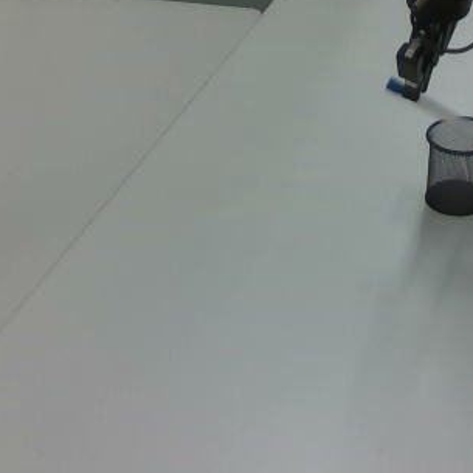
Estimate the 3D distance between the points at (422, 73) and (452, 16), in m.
0.091
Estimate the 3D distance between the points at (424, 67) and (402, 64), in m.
0.041
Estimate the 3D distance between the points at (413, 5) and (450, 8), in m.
0.043
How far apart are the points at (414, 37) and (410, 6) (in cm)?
3.6
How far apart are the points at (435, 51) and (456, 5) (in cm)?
7.3
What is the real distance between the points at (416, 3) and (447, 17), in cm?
3.8
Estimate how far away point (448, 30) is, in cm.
112.1
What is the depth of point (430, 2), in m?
1.060
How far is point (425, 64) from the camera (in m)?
1.131
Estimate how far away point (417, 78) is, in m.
1.126
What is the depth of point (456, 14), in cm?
106.9
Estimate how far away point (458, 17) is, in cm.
107.4
